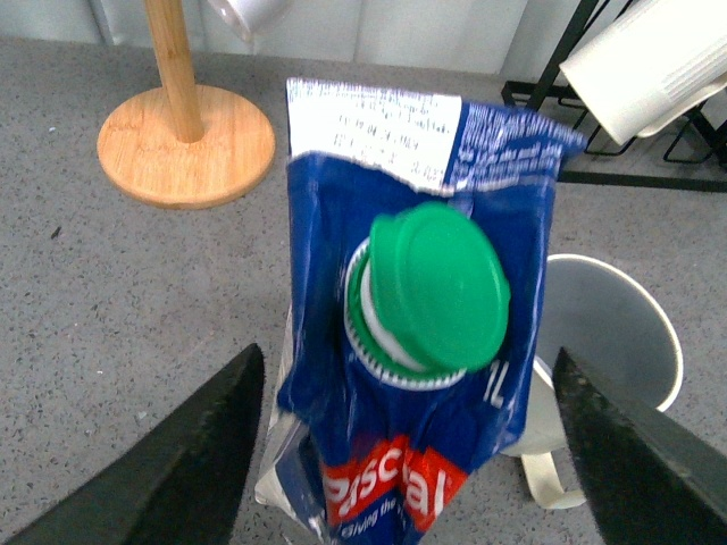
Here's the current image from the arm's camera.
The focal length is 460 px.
The small white cup at pixel [657, 61] sits 32.7 centimeters from the gripper's fingertips.
In camera coordinates, the green cap has a depth of 7.3 centimeters.
Relative to where the jaws point in the wrist view, the green cap is 2.9 centimeters up.
Moving straight along its axis, the tool tip reaches the level of the wooden mug tree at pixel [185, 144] after 26.8 centimeters.
To line up with the wooden mug tree, the gripper must shift left.
